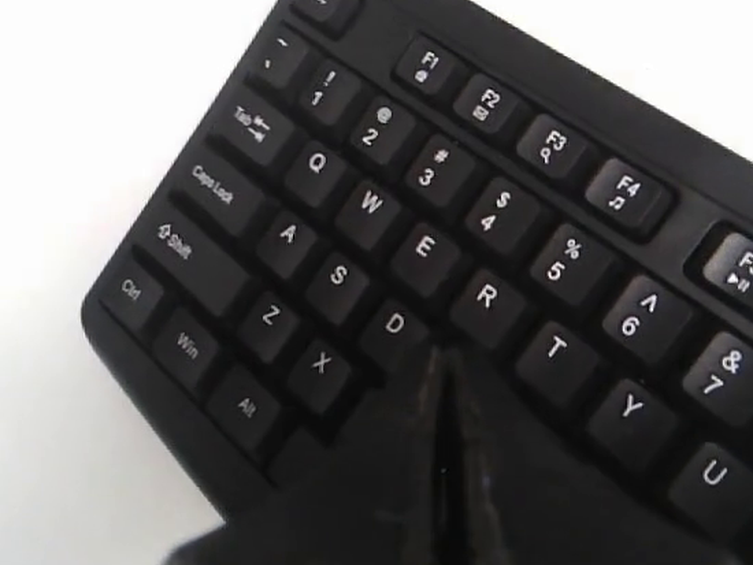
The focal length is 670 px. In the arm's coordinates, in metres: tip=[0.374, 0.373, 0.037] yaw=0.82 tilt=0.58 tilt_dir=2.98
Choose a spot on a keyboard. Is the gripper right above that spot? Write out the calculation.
Keyboard: pixel (403, 174)
Spot straight below the gripper: (489, 407)
Gap right in the image: about -0.024 m
Gap up in the image: about 0.055 m
Image right, in the arm's axes = (cos(yaw), sin(yaw)) = (cos(0.82), sin(0.82)) = (0.682, 0.731)
Image up, in the arm's axes = (-sin(yaw), cos(yaw)) = (-0.731, 0.682)
Move = gap right * image right + gap up * image up = -0.024 * (0.682, 0.731) + 0.055 * (-0.731, 0.682) = (-0.057, 0.020) m
Target = tip + move = (0.374, 0.373) + (-0.057, 0.020) = (0.317, 0.393) m
Distance to move = sqrt((-0.057)^2 + 0.020^2) = 0.060 m
Lined up (within 0.02 m)? 0.060 >= 0.02, so no
